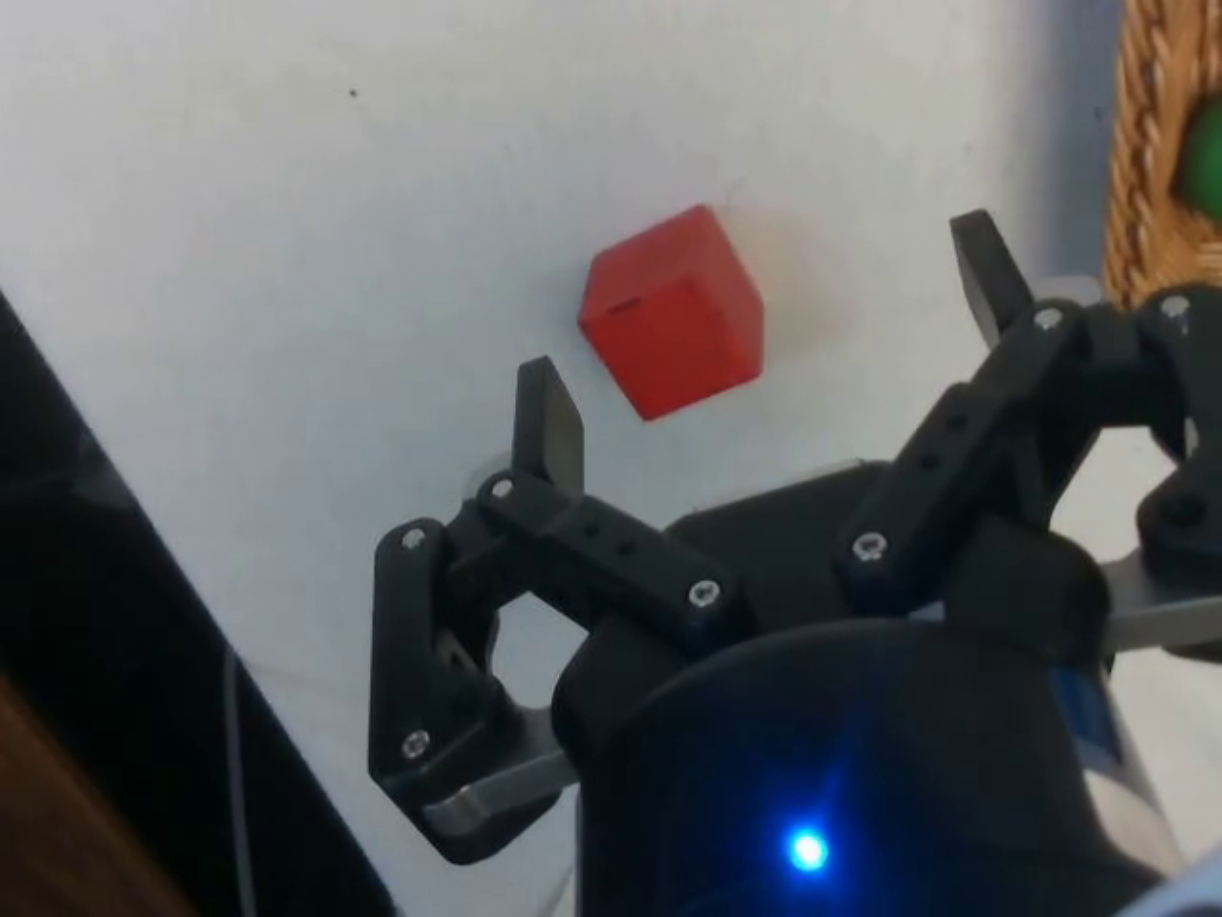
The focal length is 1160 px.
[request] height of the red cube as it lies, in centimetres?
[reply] 5.1
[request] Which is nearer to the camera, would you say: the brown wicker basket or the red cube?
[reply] brown wicker basket
